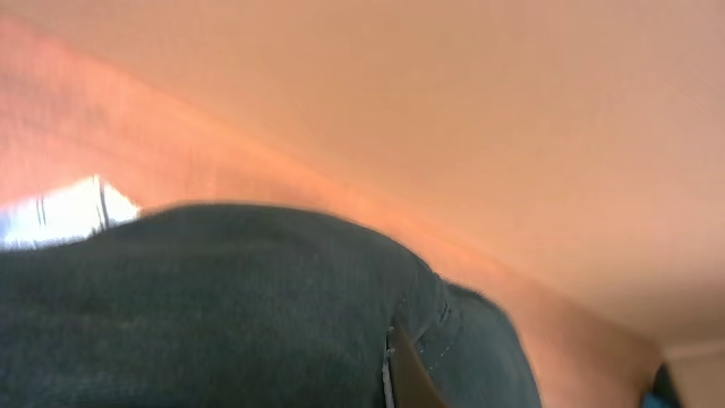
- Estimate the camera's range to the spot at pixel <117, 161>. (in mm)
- 377 mm
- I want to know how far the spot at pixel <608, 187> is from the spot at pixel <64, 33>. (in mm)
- 688 mm
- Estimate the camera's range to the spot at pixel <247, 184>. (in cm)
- 46 cm
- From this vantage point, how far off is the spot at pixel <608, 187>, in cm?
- 50 cm
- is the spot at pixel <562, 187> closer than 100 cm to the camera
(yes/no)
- yes
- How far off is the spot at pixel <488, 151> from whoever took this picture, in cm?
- 47 cm
